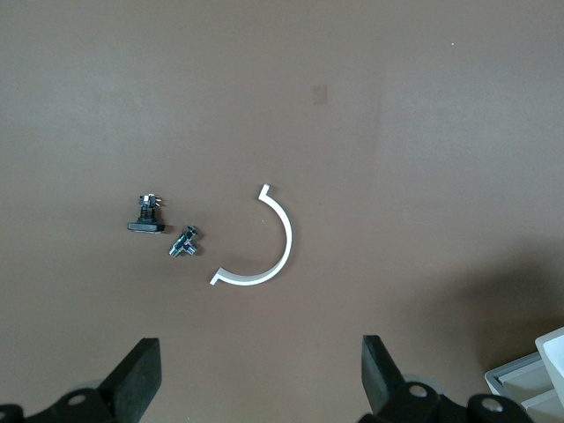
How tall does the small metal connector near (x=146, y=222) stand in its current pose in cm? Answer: 2.3
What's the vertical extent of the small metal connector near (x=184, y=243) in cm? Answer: 1.5
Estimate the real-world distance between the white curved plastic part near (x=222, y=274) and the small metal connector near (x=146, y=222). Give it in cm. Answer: 15.3
